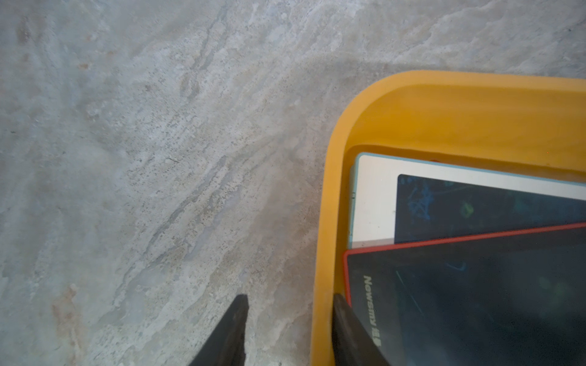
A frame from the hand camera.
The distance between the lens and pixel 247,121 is 175 mm.
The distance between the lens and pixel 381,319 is 128 mm.
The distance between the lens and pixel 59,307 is 149 mm.
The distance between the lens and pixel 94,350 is 145 mm.
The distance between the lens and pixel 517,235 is 136 mm.
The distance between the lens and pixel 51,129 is 173 mm.
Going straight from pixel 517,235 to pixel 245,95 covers 222 mm.
